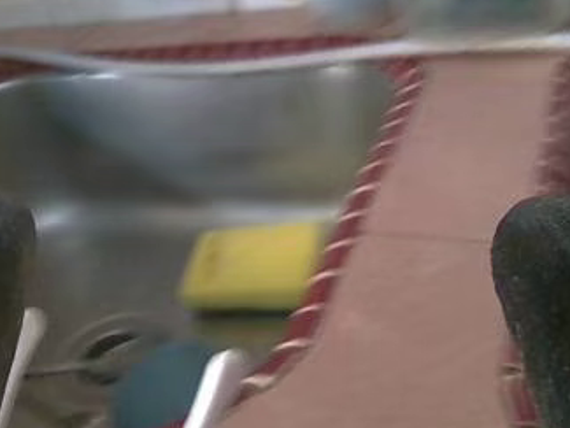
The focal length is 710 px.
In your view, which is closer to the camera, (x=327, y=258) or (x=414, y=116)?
(x=327, y=258)

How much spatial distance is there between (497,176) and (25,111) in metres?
0.417

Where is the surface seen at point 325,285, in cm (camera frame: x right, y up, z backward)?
(1.5, -2.7, -27.6)

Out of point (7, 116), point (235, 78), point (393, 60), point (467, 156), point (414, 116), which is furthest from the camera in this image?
point (7, 116)

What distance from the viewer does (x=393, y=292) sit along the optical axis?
0.263 meters

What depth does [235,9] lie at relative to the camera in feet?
1.855

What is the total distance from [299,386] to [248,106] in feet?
0.987

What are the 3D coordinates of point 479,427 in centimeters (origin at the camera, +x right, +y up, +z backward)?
(5.5, -6.1, -21.0)

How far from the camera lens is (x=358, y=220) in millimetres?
306

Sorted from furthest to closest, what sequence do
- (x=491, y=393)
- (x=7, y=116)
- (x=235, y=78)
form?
1. (x=7, y=116)
2. (x=235, y=78)
3. (x=491, y=393)

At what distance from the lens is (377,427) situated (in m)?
0.216

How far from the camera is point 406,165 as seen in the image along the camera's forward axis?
1.090ft

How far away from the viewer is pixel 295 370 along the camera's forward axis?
0.790 ft

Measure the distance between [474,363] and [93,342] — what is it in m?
0.359

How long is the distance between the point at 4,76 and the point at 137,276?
207mm

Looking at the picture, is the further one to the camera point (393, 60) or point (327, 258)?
point (393, 60)

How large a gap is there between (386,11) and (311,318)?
27.1 centimetres

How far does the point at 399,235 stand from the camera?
0.955 feet

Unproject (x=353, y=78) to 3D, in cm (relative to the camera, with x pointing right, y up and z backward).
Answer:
(4.3, 8.6, -45.1)

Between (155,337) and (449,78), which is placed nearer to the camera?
(449,78)

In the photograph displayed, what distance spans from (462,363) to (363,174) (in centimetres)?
12.5

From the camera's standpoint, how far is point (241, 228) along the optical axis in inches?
21.37

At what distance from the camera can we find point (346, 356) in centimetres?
24.2
